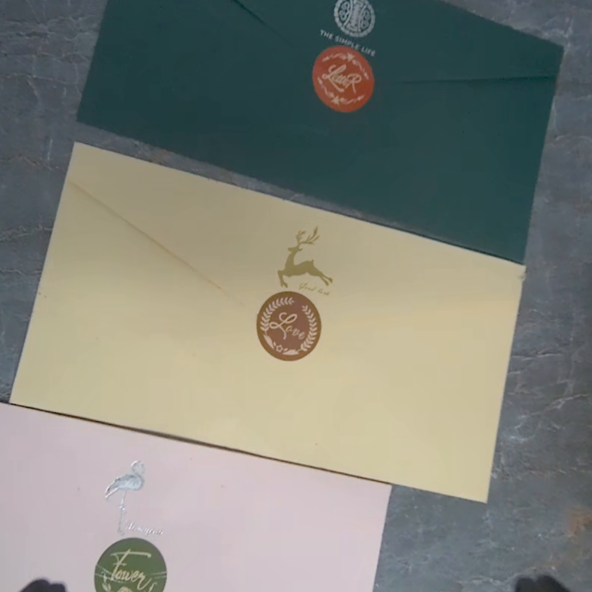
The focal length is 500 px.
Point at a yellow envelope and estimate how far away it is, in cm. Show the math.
Position in the image: (245, 321)
Edge pixels: (43, 272), (504, 387)
Size in pixels = √((504 - 43)² + (387 - 272)²) = 475 px
Physical size ≈ 21.8 cm
Distance = focal length · physical size / size in pixels = 500 · 21.8 / 475 = 22.9 cm
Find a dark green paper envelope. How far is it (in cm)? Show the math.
Position in the image: (220, 24)
Edge pixels: (107, 3), (542, 147)
Size in pixels = √((542 - 107)² + (147 - 3)²) = 458 px
Physical size ≈ 21.9 cm
Distance = focal length · physical size / size in pixels = 500 · 21.9 / 458 = 23.9 cm
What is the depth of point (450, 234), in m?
0.245
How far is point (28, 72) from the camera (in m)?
0.222
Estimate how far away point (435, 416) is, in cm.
23.9
